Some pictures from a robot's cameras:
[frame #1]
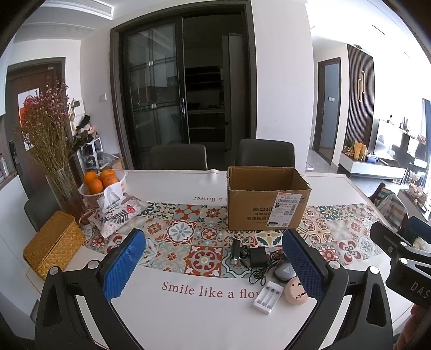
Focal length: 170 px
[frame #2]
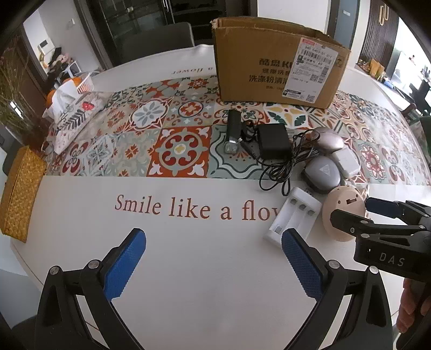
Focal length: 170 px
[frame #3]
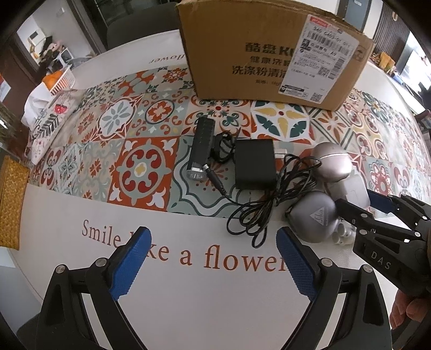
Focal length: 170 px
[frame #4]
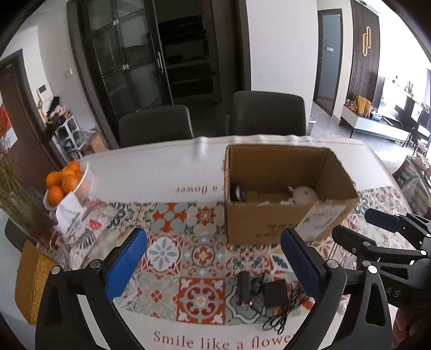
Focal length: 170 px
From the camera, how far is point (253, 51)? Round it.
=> About 94 cm
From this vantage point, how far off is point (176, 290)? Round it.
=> About 28 cm
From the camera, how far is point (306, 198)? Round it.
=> About 34 cm
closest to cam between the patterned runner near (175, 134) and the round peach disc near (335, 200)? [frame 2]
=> The round peach disc
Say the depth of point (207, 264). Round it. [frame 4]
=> About 31 cm
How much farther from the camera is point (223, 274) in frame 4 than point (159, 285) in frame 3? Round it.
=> 14 cm
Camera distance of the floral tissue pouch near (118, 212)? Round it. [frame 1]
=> About 51 cm
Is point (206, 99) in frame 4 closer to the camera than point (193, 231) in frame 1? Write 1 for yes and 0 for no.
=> 0
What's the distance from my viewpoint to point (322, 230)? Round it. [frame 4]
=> About 27 cm
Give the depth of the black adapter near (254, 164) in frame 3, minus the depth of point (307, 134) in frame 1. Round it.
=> -133 cm
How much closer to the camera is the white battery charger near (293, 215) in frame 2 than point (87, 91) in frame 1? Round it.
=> 122 cm
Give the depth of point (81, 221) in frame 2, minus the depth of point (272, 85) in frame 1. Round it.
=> -107 cm
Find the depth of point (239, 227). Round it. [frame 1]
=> About 49 cm
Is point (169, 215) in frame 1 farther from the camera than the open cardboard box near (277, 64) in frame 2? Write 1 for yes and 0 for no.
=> 1
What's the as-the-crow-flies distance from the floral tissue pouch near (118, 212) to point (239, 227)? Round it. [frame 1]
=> About 41 cm
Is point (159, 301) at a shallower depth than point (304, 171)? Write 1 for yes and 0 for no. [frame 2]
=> 1
